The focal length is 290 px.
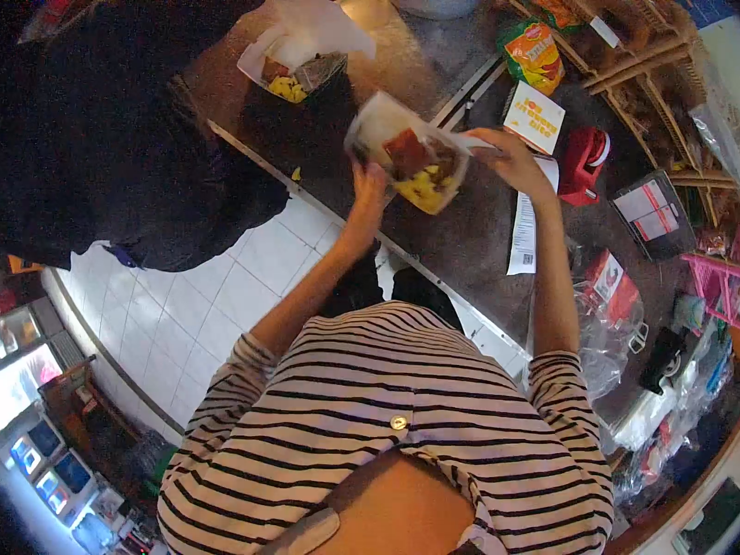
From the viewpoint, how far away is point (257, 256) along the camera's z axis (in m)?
1.325

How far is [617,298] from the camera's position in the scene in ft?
1.425

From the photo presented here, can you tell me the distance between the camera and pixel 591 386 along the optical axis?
43.7 cm

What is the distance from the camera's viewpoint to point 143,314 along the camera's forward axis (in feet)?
4.521

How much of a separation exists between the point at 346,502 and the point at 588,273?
55.8 cm

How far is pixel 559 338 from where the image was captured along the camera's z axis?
0.305 meters

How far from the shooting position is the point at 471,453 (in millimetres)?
157

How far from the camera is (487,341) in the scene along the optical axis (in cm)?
53.1

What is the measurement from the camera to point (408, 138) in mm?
417

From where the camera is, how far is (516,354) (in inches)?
20.85

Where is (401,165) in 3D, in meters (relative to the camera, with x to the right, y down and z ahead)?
(0.049, -0.177, 0.426)

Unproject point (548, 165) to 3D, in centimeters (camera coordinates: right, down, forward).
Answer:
(32.5, -20.6, 41.9)

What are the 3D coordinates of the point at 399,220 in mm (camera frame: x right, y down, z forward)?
(50, -97, 483)
